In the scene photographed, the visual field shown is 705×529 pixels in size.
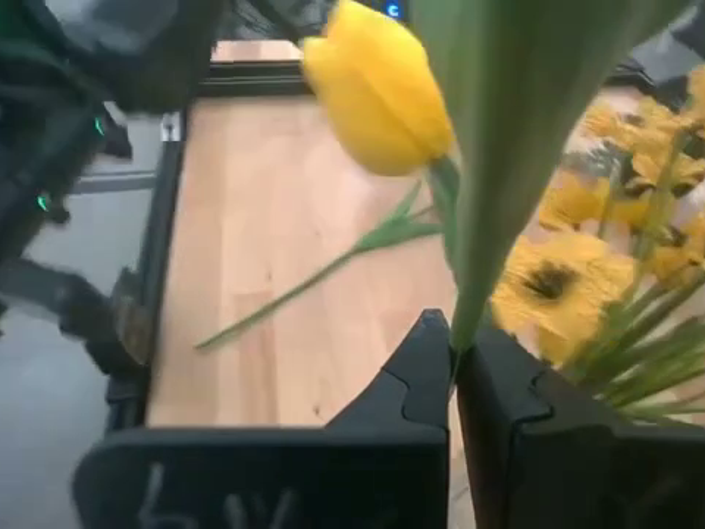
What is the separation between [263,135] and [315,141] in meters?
0.068

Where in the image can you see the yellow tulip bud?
[372,85]

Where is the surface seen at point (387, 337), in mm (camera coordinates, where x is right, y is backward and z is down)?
(31, -421, 64)

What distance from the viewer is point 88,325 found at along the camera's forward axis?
325 millimetres

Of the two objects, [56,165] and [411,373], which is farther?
[56,165]

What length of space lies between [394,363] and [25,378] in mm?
416

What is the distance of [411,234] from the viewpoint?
20.12 inches

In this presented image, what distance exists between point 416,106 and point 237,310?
358 millimetres

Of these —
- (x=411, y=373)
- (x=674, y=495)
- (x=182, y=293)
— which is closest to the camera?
(x=674, y=495)

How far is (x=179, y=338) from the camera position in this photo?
1.375 feet

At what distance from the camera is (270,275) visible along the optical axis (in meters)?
0.470

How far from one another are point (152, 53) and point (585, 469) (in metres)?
0.331

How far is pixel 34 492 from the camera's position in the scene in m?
0.340

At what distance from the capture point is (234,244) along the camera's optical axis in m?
0.498

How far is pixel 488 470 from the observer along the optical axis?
0.225ft

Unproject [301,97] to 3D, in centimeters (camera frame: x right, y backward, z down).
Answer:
(-7.3, -70.5, -24.4)

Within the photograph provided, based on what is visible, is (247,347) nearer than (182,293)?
Yes

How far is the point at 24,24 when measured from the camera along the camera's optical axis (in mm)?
247
